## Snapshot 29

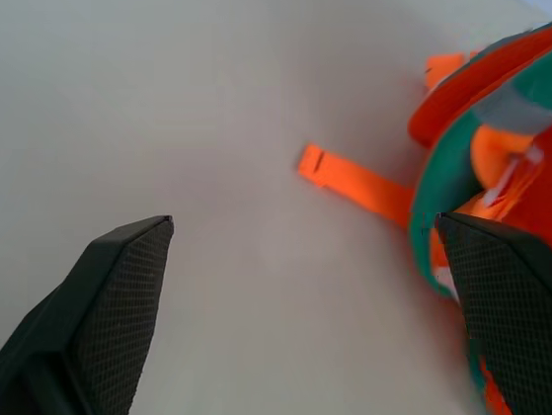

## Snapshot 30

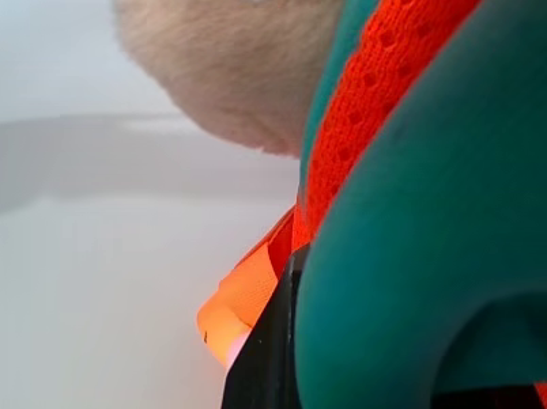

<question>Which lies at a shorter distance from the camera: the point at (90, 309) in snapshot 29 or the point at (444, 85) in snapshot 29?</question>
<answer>the point at (90, 309) in snapshot 29</answer>
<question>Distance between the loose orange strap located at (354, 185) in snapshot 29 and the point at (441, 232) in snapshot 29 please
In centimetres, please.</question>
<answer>12.2 centimeters</answer>
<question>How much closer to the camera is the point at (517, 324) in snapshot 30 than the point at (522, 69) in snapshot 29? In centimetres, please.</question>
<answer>9.5 centimeters</answer>
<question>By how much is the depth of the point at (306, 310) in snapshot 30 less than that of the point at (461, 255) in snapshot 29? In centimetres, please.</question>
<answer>3.0 centimeters</answer>
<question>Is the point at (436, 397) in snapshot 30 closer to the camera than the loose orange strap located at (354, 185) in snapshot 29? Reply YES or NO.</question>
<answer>YES</answer>
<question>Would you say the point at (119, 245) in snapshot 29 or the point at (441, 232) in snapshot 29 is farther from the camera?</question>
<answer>the point at (441, 232) in snapshot 29</answer>
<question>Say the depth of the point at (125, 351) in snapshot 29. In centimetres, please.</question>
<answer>7.1 centimeters</answer>
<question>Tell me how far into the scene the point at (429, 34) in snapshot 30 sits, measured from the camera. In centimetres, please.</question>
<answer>6.0 centimeters</answer>
